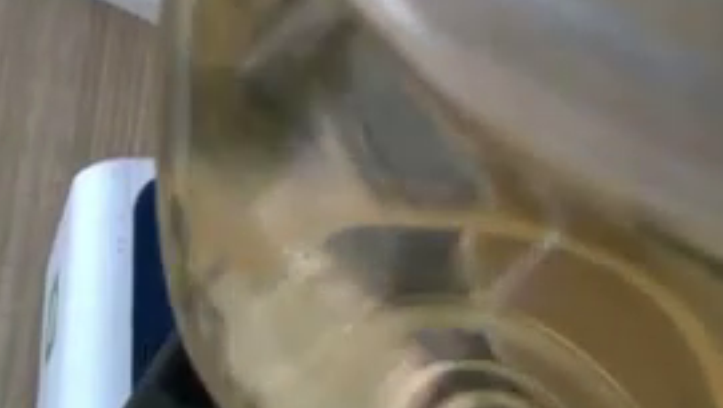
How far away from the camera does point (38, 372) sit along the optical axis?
0.227 m

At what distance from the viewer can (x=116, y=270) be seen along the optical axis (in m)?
0.185

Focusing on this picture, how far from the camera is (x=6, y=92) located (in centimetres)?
26.6

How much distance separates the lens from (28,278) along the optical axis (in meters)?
0.239

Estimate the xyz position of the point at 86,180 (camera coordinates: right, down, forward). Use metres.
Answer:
(-0.058, -0.006, 0.199)

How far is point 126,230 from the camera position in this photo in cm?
18.9

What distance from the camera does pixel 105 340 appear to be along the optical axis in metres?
0.178

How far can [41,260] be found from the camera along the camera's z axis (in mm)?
242

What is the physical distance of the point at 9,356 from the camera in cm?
22.7

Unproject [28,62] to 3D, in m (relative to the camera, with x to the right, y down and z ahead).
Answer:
(-0.097, -0.042, 0.273)

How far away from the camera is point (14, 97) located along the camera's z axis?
0.266m
